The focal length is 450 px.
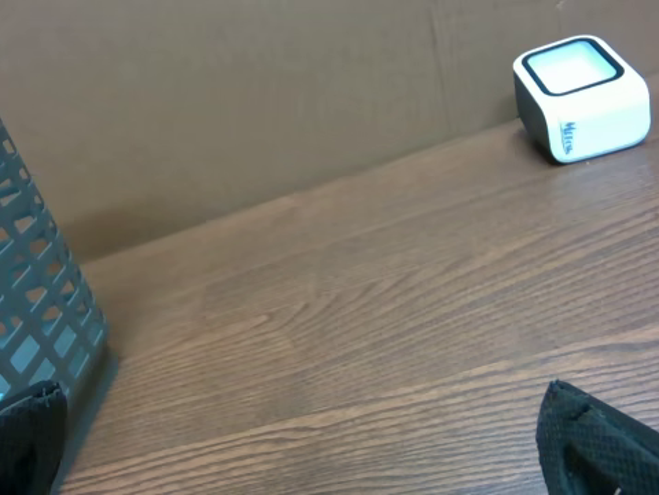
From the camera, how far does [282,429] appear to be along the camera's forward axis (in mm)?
299

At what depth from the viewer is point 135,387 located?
0.381 m

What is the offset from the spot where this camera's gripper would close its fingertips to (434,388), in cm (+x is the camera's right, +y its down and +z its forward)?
(7.5, 5.7, 19.7)

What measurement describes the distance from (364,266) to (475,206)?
0.130 m

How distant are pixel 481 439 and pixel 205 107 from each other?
0.505 m

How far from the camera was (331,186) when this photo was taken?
61.0cm

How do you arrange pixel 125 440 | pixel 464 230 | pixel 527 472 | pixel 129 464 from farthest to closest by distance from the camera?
pixel 464 230 → pixel 125 440 → pixel 129 464 → pixel 527 472

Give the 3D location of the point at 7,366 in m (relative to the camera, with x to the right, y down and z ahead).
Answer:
(-0.215, 0.079, 0.280)

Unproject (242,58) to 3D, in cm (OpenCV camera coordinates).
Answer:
(-11.0, -23.8, 55.4)

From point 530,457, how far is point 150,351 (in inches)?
15.62

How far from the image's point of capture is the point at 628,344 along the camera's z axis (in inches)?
10.99

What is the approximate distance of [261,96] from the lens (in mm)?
578

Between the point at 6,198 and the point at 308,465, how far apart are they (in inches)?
11.50

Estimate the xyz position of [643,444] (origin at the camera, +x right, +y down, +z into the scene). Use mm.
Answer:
(46, 29, 69)

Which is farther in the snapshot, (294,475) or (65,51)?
(65,51)

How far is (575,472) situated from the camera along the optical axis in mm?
78

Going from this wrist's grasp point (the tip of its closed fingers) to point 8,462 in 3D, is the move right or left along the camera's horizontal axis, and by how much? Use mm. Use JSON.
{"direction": "left", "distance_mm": 49}

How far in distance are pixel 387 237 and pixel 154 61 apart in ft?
1.221

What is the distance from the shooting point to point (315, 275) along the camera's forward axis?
443 mm

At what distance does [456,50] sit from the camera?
56.2 centimetres

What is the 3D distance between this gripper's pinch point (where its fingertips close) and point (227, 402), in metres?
0.263

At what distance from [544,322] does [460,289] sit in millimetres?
68

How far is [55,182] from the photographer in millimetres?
624

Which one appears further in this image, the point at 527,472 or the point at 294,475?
the point at 294,475

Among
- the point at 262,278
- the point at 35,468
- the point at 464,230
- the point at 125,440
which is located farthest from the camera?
the point at 262,278

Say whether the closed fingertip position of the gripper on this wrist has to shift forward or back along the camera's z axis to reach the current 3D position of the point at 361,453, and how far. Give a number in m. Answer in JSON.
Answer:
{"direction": "forward", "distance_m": 0.174}
